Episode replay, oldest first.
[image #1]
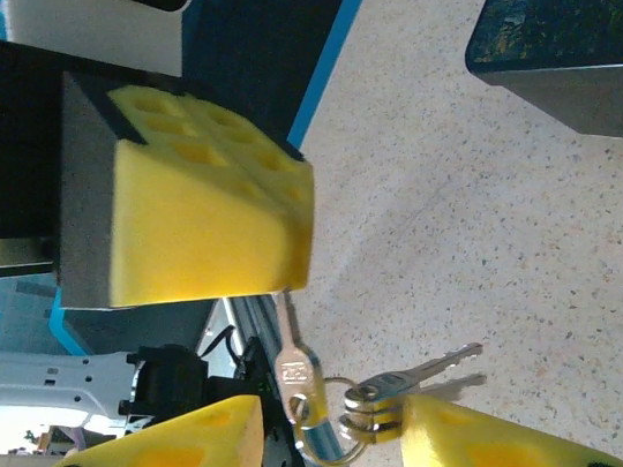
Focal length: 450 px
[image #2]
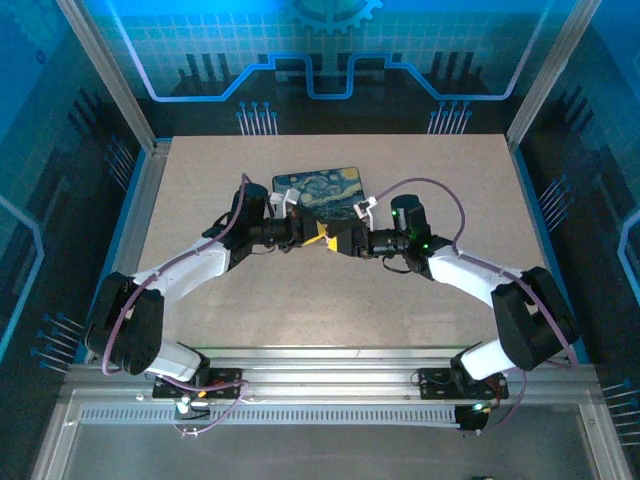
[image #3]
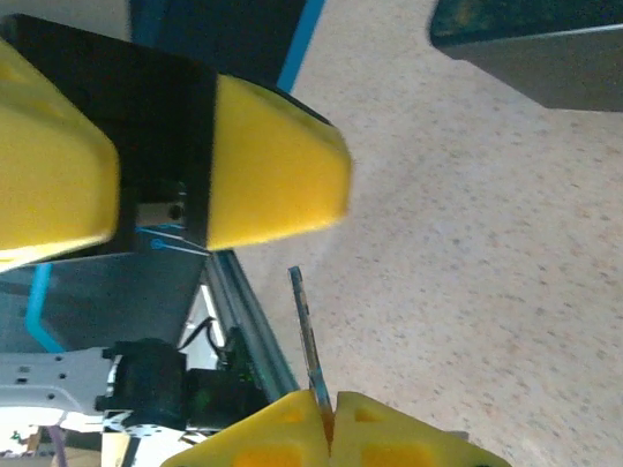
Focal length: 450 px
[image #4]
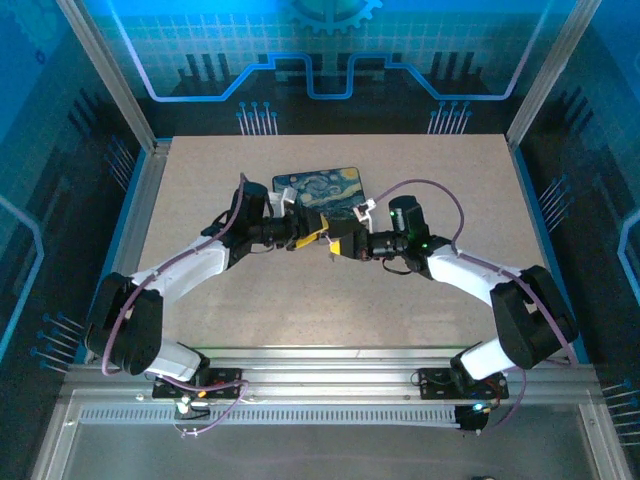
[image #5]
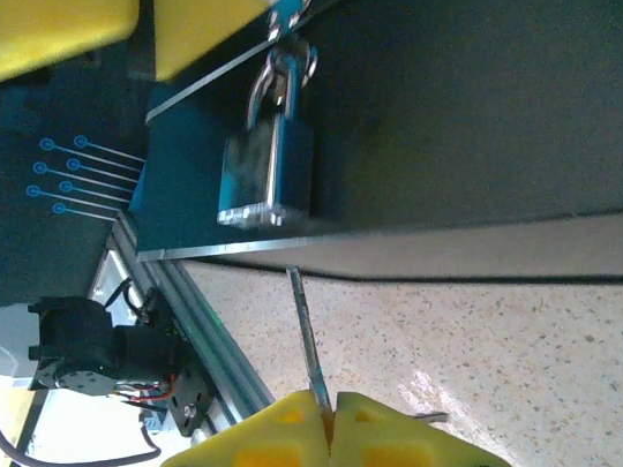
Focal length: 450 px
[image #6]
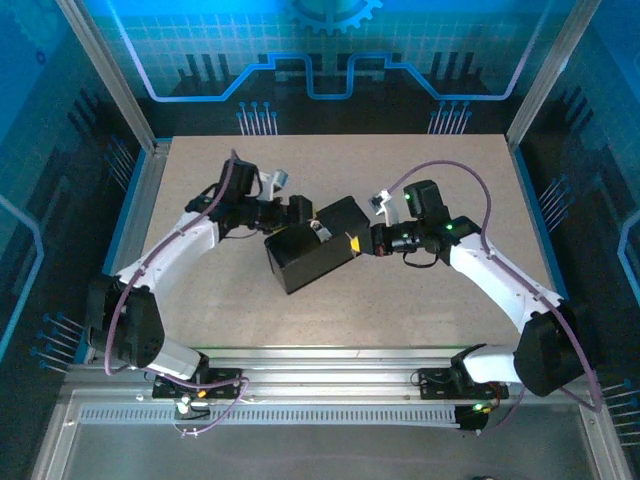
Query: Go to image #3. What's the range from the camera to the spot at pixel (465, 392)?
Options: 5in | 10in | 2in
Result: 10in
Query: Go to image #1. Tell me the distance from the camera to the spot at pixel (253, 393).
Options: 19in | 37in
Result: 19in
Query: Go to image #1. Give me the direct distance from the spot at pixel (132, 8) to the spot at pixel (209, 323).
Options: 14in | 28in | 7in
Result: 28in
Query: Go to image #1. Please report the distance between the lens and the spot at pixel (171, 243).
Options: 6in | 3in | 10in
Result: 3in
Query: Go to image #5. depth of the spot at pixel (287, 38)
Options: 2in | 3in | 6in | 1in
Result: 6in
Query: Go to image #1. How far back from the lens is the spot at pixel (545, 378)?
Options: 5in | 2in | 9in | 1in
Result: 9in
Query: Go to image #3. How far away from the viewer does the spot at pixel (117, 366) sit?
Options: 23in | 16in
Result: 16in
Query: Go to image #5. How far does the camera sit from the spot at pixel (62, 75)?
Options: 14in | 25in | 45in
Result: 25in
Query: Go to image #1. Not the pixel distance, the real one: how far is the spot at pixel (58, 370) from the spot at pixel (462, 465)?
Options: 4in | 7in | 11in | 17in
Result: 17in
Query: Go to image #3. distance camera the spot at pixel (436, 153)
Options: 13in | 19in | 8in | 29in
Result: 13in
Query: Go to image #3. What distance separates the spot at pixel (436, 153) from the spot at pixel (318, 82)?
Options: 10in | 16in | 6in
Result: 10in
